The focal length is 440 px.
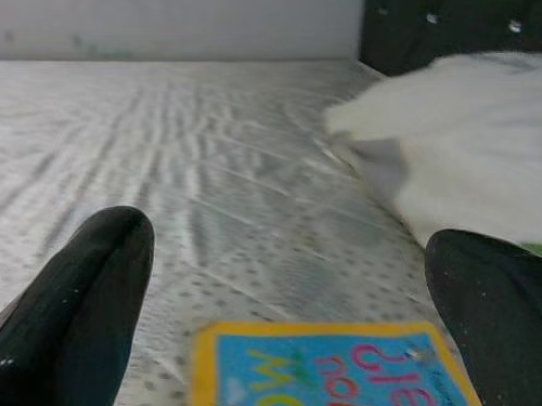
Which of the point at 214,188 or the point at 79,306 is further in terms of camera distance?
the point at 214,188

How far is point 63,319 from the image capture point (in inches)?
2.41

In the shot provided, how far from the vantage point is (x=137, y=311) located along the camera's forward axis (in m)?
0.095

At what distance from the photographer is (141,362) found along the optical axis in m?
0.308

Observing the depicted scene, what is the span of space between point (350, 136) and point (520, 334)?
536 millimetres

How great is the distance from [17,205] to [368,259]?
1.317 feet

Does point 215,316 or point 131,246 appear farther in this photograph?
point 215,316

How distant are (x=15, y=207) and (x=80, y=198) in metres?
0.071

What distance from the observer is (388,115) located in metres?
0.528

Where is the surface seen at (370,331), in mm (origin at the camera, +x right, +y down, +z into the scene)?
(78, 101, 346)

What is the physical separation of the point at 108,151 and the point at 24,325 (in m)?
0.659

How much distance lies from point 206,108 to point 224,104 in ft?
0.175

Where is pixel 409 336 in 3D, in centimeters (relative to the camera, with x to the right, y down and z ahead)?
(10.8, 10.4, 34.4)

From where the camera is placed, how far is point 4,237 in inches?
17.46

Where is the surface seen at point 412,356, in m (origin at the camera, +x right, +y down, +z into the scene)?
(0.104, 0.114, 0.324)

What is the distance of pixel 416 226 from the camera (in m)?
0.408

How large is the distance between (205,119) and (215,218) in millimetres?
381

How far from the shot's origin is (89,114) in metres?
0.836

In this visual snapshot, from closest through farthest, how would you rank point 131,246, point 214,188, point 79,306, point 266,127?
point 79,306 < point 131,246 < point 214,188 < point 266,127

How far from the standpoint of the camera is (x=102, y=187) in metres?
0.557

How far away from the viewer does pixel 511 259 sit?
3.11 inches

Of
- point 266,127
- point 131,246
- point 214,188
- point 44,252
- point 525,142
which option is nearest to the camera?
point 131,246

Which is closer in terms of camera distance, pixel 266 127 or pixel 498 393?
pixel 498 393
